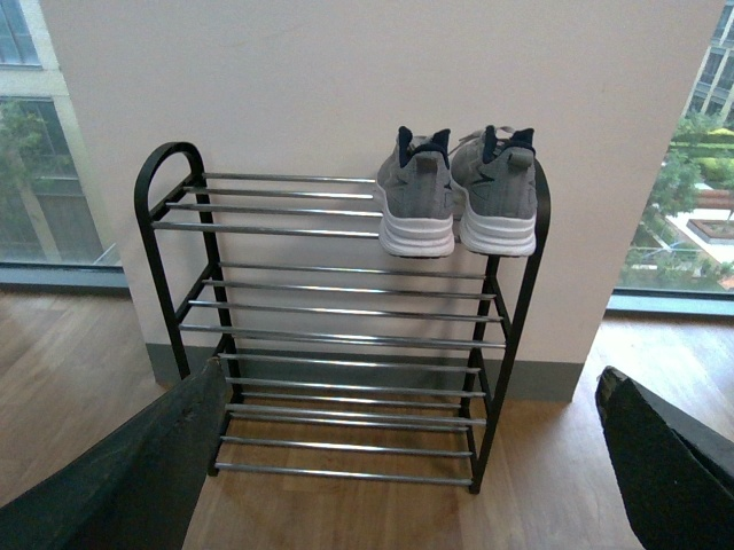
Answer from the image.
Roughly how far is the point at x=477, y=444 from the point at x=86, y=487 in the actual scene in centimetres?
85.3cm.

The point at x=695, y=529 and the point at x=102, y=509: distance in centimetres?
8.8cm.

Give me the depth of the point at x=102, y=509. Measure in centimetres.
6.2cm.

Tell me the distance from the viewpoint to the point at x=477, y=444. Measure in centimetres.
83.5cm.

